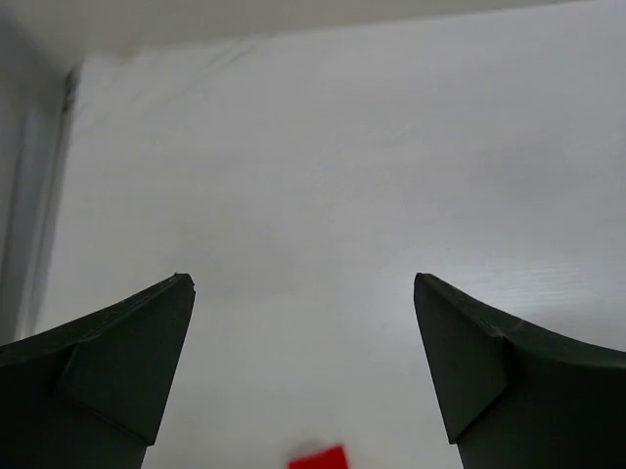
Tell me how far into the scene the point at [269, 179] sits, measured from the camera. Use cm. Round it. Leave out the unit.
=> 42
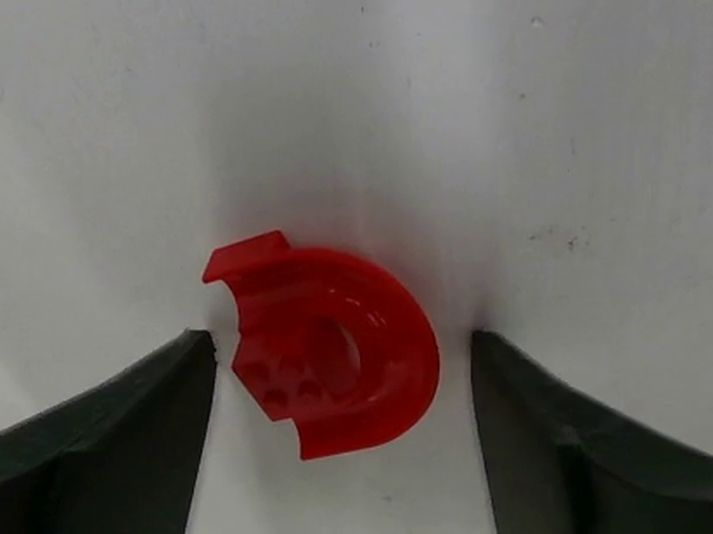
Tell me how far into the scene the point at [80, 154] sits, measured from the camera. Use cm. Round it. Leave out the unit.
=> 13
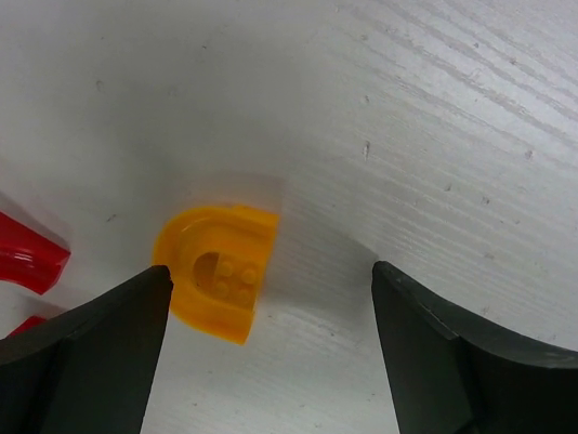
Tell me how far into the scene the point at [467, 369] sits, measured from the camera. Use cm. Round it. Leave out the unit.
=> 7
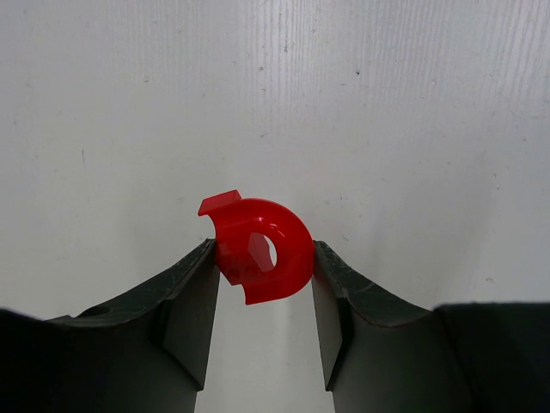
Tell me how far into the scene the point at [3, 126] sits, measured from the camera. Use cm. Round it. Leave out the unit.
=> 27
